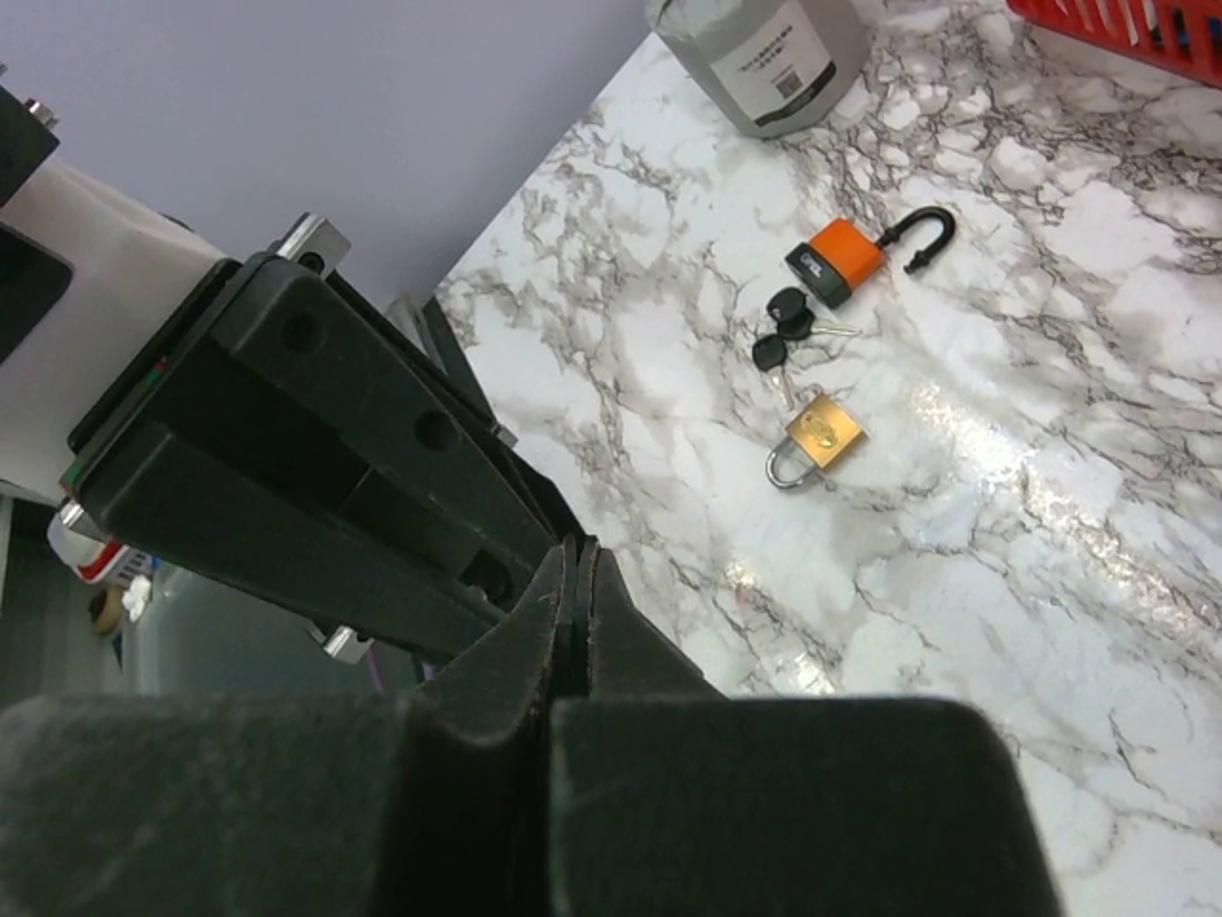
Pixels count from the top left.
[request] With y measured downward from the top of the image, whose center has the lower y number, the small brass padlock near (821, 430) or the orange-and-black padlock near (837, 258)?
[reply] the orange-and-black padlock
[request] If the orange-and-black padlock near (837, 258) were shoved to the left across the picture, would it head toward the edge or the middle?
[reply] the middle
